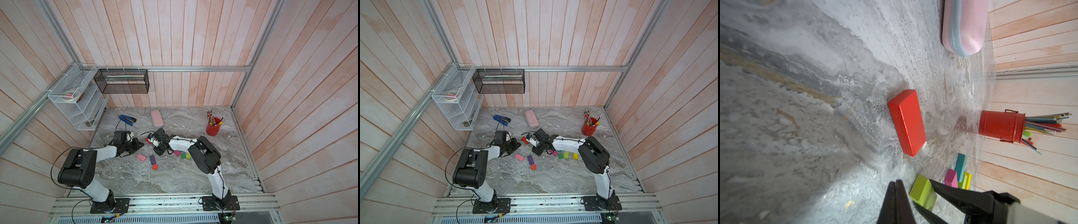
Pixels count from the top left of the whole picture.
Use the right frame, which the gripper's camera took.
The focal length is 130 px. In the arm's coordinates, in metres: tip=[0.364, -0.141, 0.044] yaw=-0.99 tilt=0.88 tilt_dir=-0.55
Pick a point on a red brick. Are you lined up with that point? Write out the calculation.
Red brick: at (906, 122)
Going straight down, the gripper lands at: (873, 171)
Gap right in the picture ~ 0.026 m
Gap up in the picture ~ 0.040 m
Picture right, in the arm's axes = (cos(yaw), sin(yaw)) = (cos(-0.99), sin(-0.99)) = (0.549, -0.836)
Picture up, in the arm's axes = (-sin(yaw), cos(yaw)) = (0.836, 0.549)
Move = gap right * picture right + gap up * picture up = 0.026 * (0.549, -0.836) + 0.040 * (0.836, 0.549) = (0.048, 0.000) m
New position = tip + move = (0.364, -0.141) + (0.048, 0.000) = (0.412, -0.141) m
Distance to move = sqrt(0.048**2 + 0.000**2) = 0.048 m
Lined up (within 0.02 m)? 0.048 >= 0.02, so no
